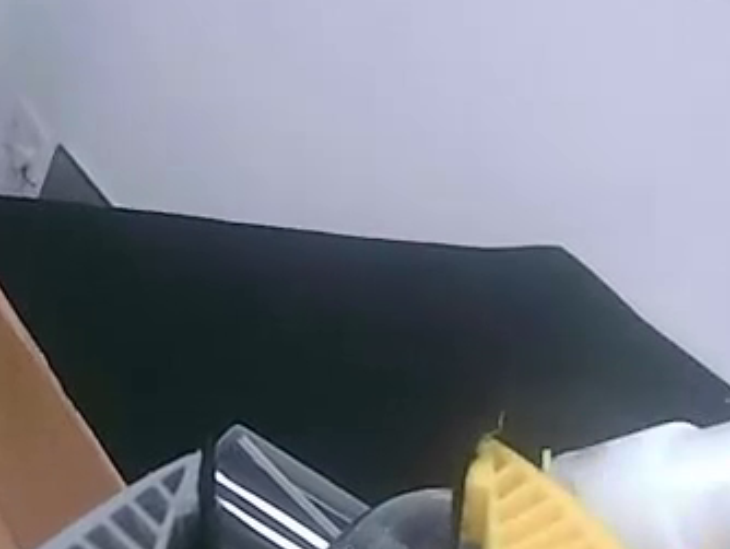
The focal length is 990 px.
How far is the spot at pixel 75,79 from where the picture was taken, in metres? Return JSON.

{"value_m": 1.187}

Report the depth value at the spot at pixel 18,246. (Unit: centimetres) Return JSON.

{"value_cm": 44.2}

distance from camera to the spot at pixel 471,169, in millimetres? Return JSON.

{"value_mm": 817}

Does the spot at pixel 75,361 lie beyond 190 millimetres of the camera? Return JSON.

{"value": true}

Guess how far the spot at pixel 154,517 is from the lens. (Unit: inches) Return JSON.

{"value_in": 4.4}

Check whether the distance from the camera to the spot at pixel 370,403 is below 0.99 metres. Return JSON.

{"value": true}

